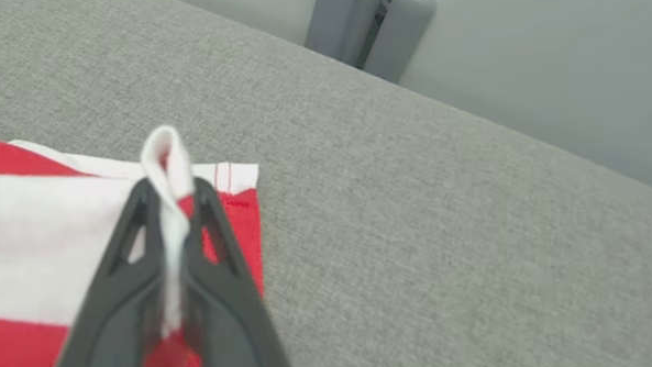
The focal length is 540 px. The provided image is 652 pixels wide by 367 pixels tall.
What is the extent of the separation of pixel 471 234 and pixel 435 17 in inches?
13.86

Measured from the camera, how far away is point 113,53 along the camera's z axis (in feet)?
0.842

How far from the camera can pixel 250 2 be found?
58.4cm

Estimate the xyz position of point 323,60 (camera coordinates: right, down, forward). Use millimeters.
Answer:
(-2, -69, 308)

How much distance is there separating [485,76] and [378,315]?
41.7 cm

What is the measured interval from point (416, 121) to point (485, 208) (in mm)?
55

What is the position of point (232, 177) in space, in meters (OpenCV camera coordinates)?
(-0.038, -0.003, 0.220)

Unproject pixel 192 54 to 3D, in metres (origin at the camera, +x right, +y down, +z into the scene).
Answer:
(-0.068, -0.068, 0.273)

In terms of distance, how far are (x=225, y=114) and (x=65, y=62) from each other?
8.6 cm

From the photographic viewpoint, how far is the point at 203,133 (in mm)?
236

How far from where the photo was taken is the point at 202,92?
0.832 ft

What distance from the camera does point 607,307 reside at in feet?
0.784

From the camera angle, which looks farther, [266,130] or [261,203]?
[266,130]

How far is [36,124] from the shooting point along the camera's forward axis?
21.5 centimetres

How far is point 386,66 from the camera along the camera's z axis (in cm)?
58.3

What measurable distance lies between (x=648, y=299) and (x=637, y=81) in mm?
337

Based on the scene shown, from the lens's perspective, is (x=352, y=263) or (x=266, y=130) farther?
(x=266, y=130)

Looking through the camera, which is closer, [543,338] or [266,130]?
[543,338]

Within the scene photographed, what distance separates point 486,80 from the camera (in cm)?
57.8

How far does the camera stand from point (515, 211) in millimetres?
257

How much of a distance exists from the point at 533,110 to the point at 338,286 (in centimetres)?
43.2
